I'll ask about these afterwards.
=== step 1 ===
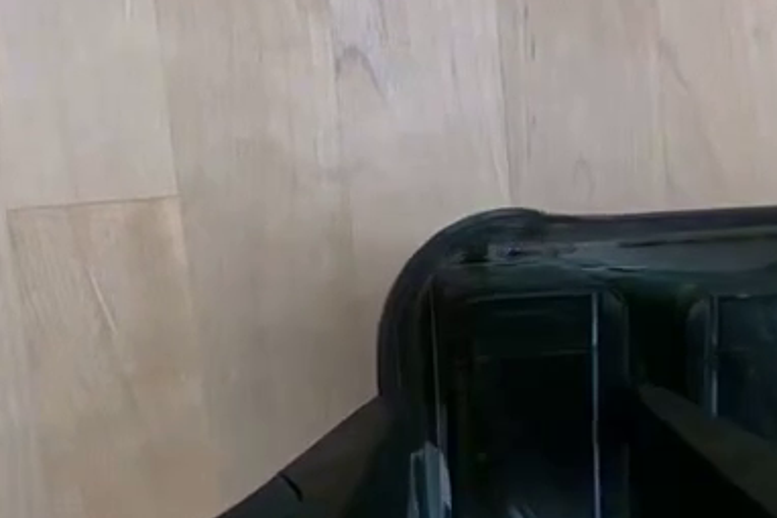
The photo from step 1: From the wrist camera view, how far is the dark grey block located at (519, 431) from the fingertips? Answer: 0.005 m
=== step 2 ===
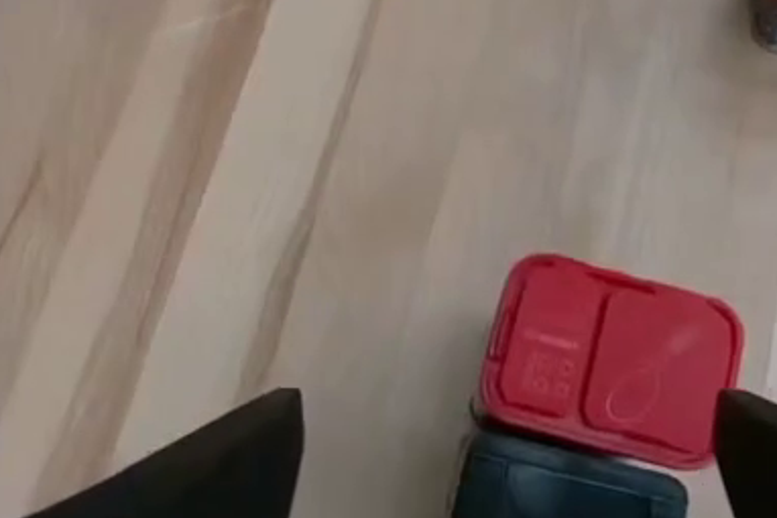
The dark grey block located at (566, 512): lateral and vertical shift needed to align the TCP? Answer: Right by 0.019 m, down by 0.052 m
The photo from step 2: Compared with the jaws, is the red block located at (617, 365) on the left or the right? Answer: Right
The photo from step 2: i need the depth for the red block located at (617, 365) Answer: 0.173 m
